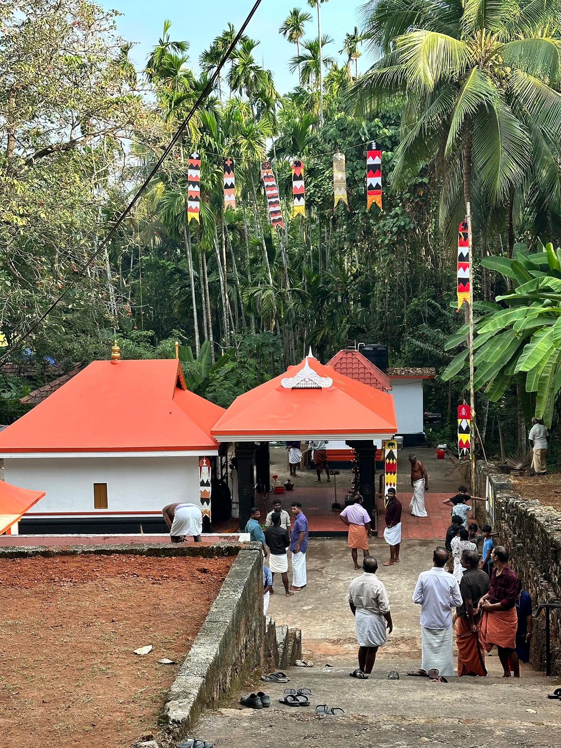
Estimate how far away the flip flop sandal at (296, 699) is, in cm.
534.8
